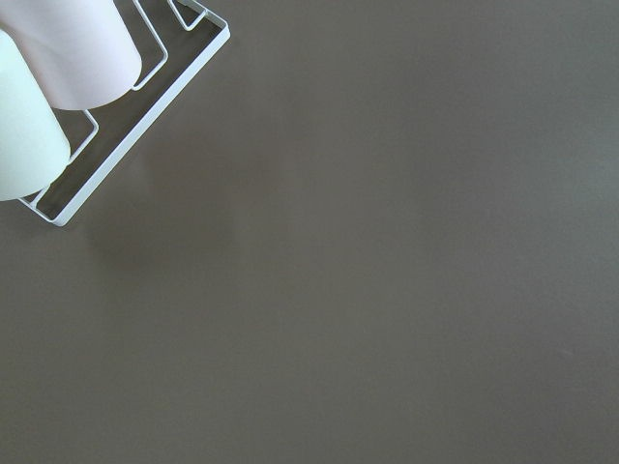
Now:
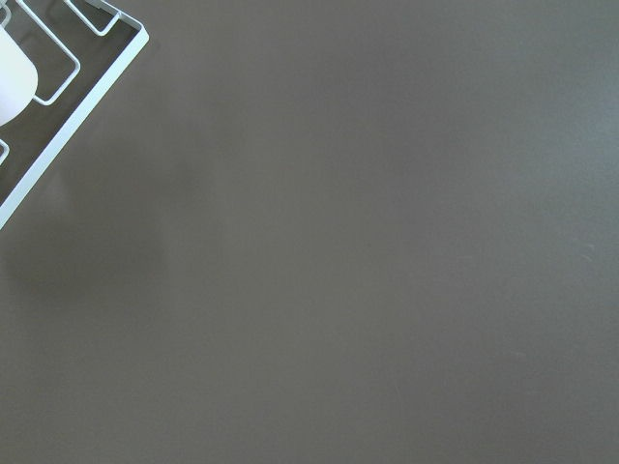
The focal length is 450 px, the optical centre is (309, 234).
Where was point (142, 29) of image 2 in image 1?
[226, 27]
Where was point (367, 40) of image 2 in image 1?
[432, 50]
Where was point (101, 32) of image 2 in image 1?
[188, 27]
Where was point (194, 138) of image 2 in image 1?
[268, 130]
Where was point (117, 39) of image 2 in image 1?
[201, 35]
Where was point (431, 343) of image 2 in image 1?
[482, 336]
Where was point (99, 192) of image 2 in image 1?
[177, 174]
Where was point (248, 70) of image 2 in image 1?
[320, 70]
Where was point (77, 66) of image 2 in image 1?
[165, 55]
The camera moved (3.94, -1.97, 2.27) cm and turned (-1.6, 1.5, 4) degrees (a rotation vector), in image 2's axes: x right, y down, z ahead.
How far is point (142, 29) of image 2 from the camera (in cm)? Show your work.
In image 1: (226, 27)
Lens distortion: small
Without the rotation = (226, 27) rotated by (1.6, -1.5, -4) degrees = (198, 17)
Shift in x = 198 − 142 = 56 px
Pixels from centre = 198 − 309 = -111 px
Depth = (focal length × move right − pixels from centre × move ahead) / shift = (450 × 3.94 − (-111) × 2.27) / 56 = (1773 − (-251.97)) / 56 = 2024.97 / 56 = 36.2 cm
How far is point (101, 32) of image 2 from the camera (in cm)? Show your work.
In image 1: (188, 27)
Lens distortion: small
Without the rotation = (188, 27) rotated by (1.6, -1.5, -4) degrees = (159, 19)
Shift in x = 159 − 101 = 58 px
Pixels from centre = 159 − 309 = -150 px
Depth = (focal length × move right − pixels from centre × move ahead) / shift = (450 × 3.94 − (-150) × 2.27) / 58 = (1773 − (-340.5)) / 58 = 2113.5 / 58 = 36.4 cm
